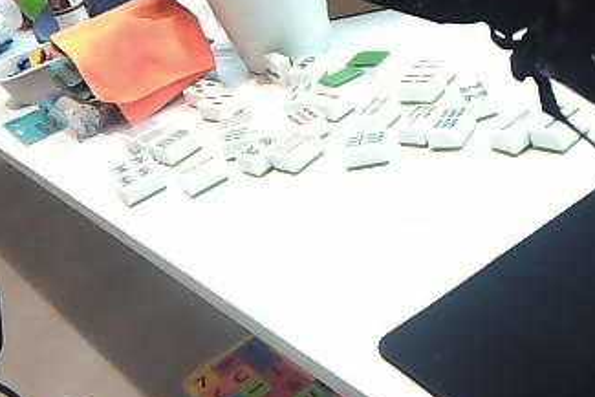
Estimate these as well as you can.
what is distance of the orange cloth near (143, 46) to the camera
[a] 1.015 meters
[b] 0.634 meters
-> a
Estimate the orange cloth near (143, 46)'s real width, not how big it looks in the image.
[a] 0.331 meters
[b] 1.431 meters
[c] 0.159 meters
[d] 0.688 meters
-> c
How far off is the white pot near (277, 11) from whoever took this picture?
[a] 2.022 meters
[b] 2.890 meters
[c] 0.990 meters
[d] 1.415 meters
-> c
